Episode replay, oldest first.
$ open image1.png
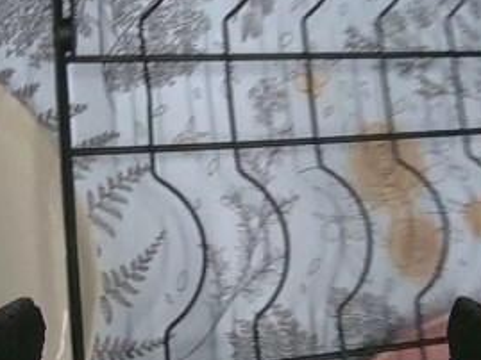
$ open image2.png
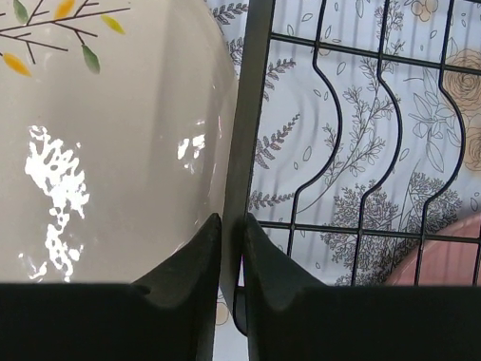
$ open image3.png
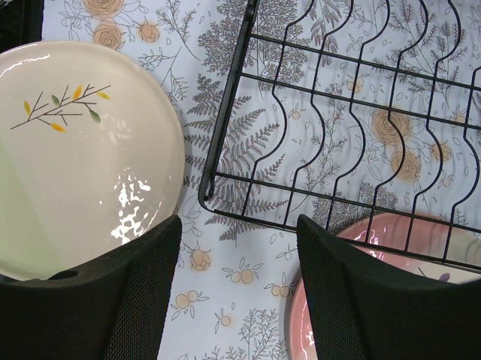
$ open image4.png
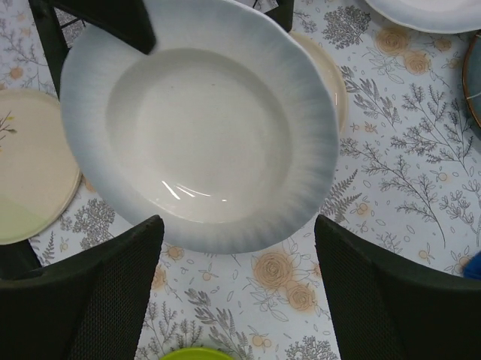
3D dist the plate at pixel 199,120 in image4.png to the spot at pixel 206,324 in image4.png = 23.5 cm
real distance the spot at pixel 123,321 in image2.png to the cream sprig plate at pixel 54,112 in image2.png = 16.3 cm
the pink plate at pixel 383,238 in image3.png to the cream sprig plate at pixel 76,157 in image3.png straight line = 28.1 cm
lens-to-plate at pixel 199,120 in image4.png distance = 22.4 cm
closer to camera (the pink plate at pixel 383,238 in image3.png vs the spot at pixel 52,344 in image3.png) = The spot at pixel 52,344 in image3.png
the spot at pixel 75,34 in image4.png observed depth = 42.5 cm
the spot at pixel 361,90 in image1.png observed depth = 33.3 cm
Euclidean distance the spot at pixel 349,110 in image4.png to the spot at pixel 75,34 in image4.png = 39.8 cm
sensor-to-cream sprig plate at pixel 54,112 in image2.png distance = 17.3 cm
